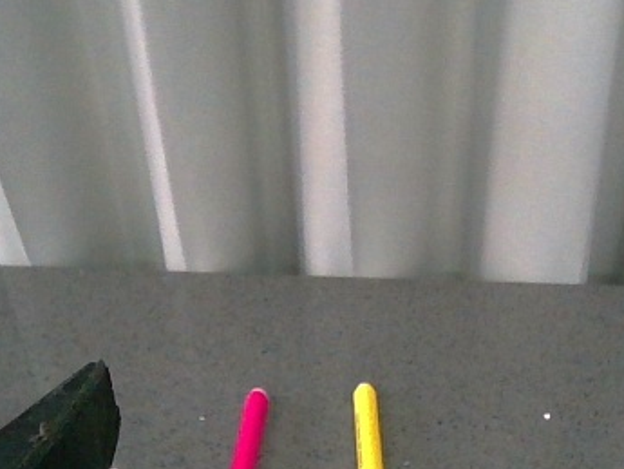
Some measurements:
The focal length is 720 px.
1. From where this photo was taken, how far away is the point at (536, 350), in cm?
Roughly 55.0 centimetres.
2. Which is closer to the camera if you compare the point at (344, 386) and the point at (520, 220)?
The point at (344, 386).
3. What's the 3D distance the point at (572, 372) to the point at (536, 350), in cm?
Roughly 3.4 centimetres.
